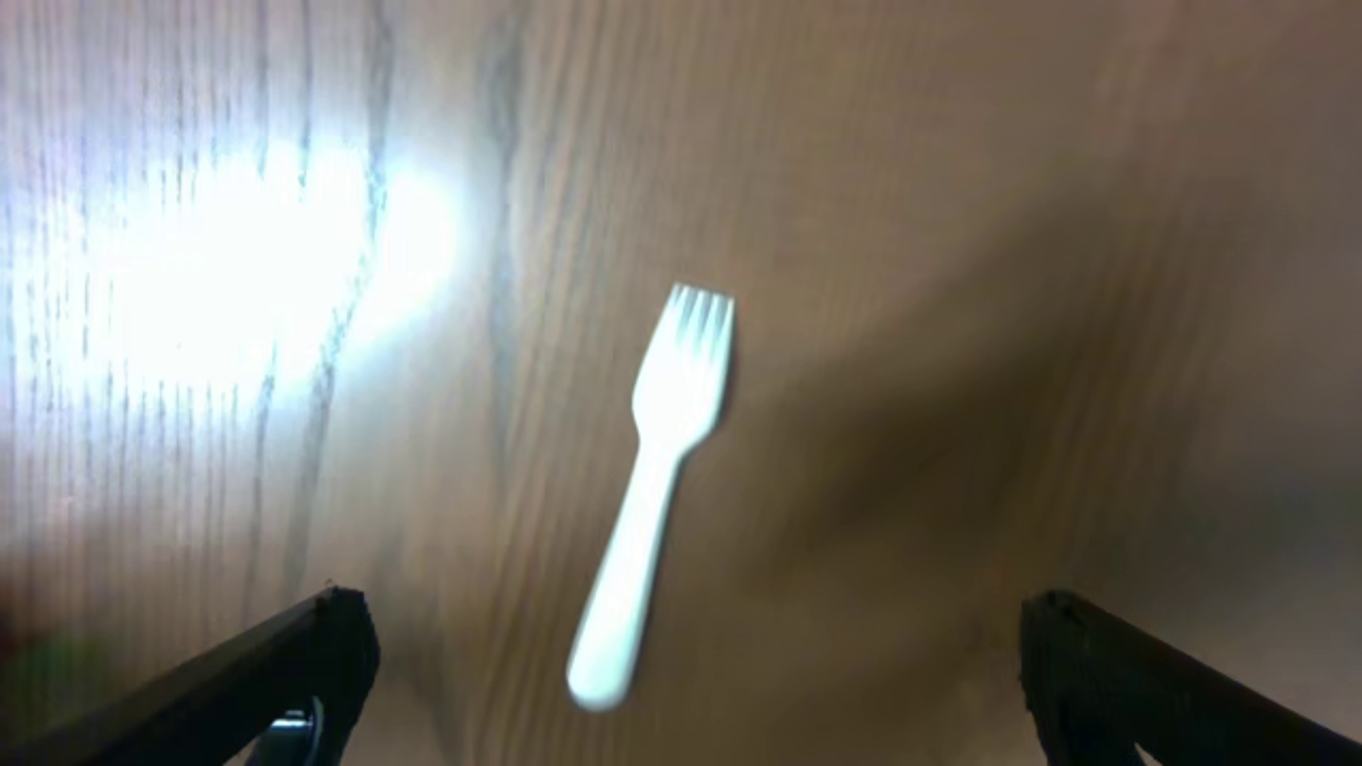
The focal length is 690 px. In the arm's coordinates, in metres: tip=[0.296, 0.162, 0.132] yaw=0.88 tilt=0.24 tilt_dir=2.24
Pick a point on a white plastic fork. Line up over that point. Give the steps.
White plastic fork: pixel (677, 390)
Where the gripper would land: (660, 391)
Offset right in the image ≈ 0.006 m
Offset up in the image ≈ 0.001 m
Image right, in the arm's axes = (cos(yaw), sin(yaw)) = (cos(0.88), sin(0.88)) = (0.637, 0.771)
Image up, in the arm's axes = (-sin(yaw), cos(yaw)) = (-0.771, 0.637)
Move = offset right × image right + offset up × image up = 0.006 × (0.637, 0.771) + 0.001 × (-0.771, 0.637) = (0.003, 0.005) m
Target = tip + move = (0.296, 0.162) + (0.003, 0.005) = (0.299, 0.167) m
Length of the move = √(0.003² + 0.005²) = 0.006 m
Already lined up (within 0.02 m)? 0.006 < 0.02, so yes
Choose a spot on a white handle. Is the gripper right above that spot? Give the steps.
White handle: pixel (603, 658)
Where the gripper would land: (660, 391)
Offset right in the image ≈ -0.020 m
Offset up in the image ≈ -0.102 m
Image right, in the arm's axes = (cos(yaw), sin(yaw)) = (cos(0.88), sin(0.88)) = (0.637, 0.771)
Image up, in the arm's axes = (-sin(yaw), cos(yaw)) = (-0.771, 0.637)
Move = offset right × image right + offset up × image up = -0.020 × (0.637, 0.771) + (-0.102) × (-0.771, 0.637) = (0.066, -0.080) m
Target = tip + move = (0.296, 0.162) + (0.066, -0.080) = (0.362, 0.082) m
Length of the move = √(0.066² + (-0.080)²) = 0.104 m
Lined up (within 0.02 m)? 0.104 ≥ 0.02, so no
